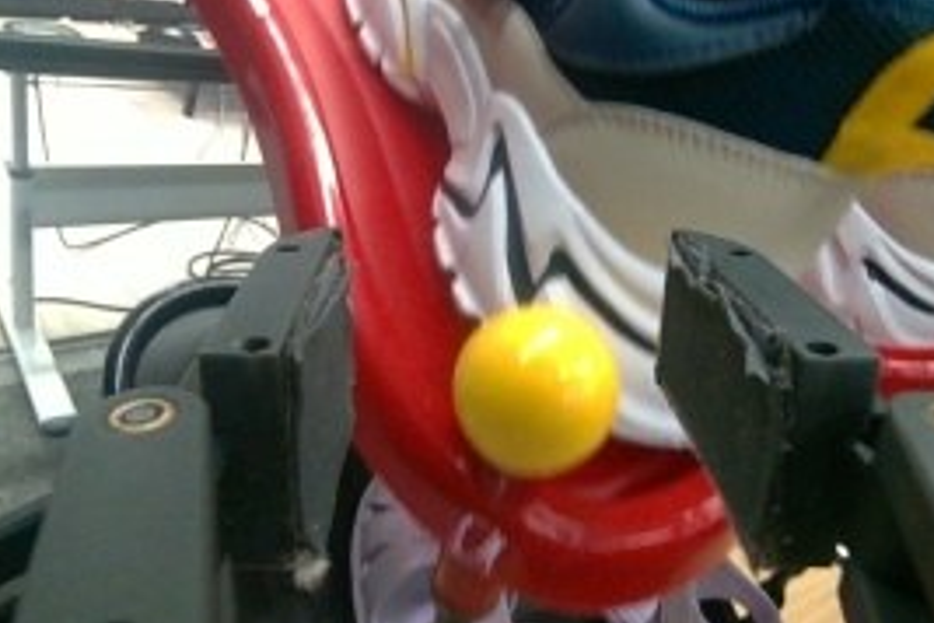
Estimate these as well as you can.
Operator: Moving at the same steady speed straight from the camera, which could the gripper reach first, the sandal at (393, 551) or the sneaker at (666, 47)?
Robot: the sneaker
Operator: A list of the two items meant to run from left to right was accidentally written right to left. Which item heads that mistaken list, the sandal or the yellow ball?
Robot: the yellow ball
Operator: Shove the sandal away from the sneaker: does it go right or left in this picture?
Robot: left
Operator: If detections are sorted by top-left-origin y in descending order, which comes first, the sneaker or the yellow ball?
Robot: the yellow ball
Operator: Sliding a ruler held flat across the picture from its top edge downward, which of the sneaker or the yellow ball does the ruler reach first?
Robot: the sneaker
